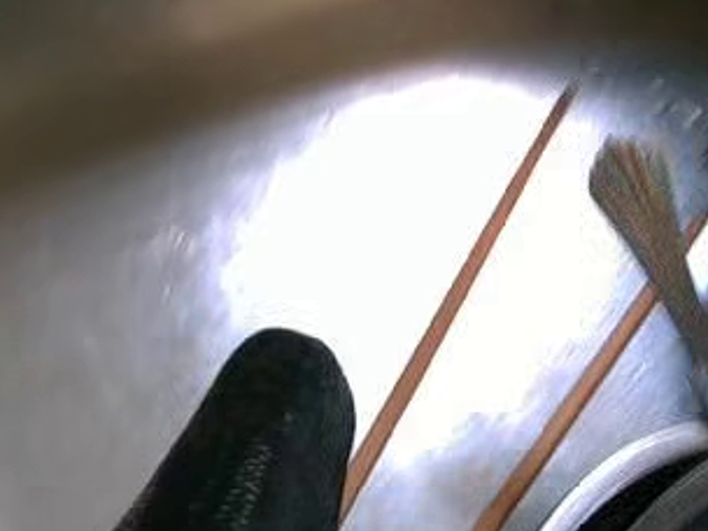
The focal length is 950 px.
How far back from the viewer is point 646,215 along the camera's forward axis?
27.9 cm

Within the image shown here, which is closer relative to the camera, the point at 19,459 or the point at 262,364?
the point at 262,364

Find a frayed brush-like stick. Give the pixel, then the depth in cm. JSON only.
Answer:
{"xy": [641, 208], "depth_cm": 28.0}

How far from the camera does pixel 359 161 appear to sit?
275mm

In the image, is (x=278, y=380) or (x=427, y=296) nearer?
(x=278, y=380)

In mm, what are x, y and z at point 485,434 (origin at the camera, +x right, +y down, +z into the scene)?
(35, 45, 249)

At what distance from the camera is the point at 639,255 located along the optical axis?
0.898 feet

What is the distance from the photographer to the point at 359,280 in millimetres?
262

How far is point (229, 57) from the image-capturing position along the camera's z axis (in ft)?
0.903

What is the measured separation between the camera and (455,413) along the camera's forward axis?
25.1 centimetres

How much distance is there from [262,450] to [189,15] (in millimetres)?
217

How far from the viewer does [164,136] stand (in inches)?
10.69

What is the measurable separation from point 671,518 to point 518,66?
0.511 ft

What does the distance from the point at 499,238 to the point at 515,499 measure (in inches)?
2.92

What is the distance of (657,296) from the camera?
26.9 cm

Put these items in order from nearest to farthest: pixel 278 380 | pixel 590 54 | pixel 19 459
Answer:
pixel 278 380 < pixel 19 459 < pixel 590 54

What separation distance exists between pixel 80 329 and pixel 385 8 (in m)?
0.126

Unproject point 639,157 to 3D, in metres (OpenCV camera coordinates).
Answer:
(0.088, -0.034, 0.286)
